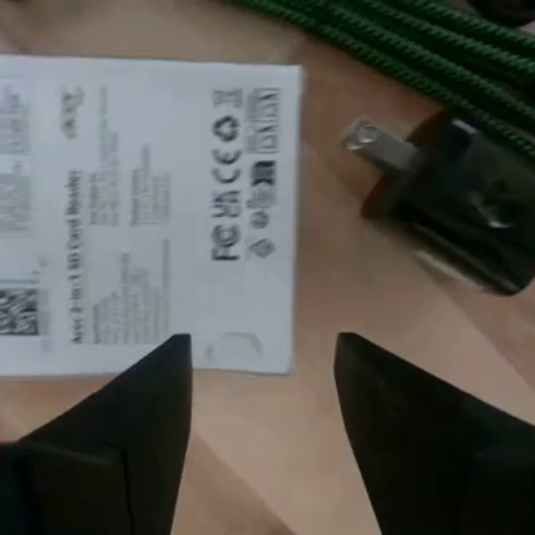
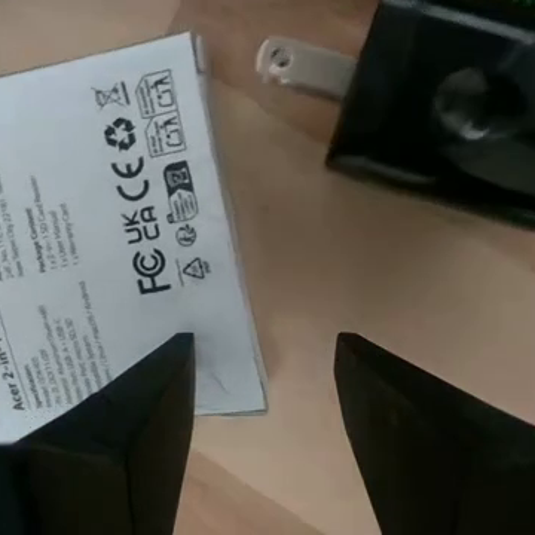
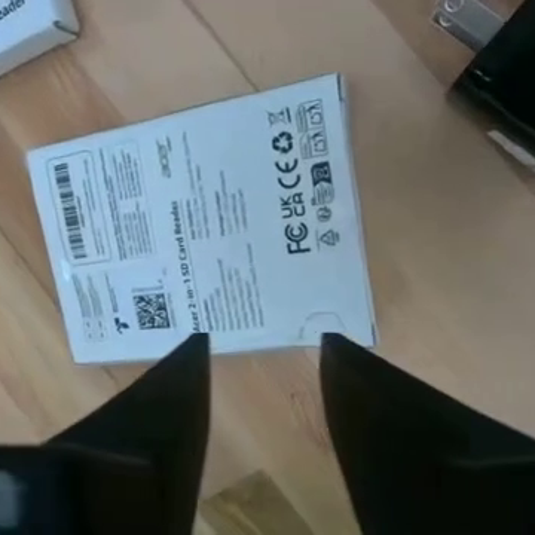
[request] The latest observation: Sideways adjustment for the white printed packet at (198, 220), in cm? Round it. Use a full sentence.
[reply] The arm's lateral step to align the jaws with the white printed packet at (198, 220) is 2 cm left.
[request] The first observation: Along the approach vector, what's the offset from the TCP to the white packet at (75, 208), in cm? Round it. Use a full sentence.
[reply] Counting only the direction the gripper points, the white packet at (75, 208) is ahead of the jaw tips by 3 cm.
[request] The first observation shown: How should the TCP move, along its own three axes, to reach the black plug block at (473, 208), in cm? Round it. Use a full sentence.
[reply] For the tool tip to get to the black plug block at (473, 208), move it 5 cm right, 3 cm up and 1 cm forward.
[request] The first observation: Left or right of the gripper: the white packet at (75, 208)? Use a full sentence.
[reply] With respect to the fingers, the white packet at (75, 208) is located on the left.
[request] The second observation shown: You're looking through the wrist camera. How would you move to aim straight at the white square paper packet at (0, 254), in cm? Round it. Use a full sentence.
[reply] In the plane at right angles to the fingers, the tool must move to align with the white square paper packet at (0, 254) by 6 cm left and 2 cm up.
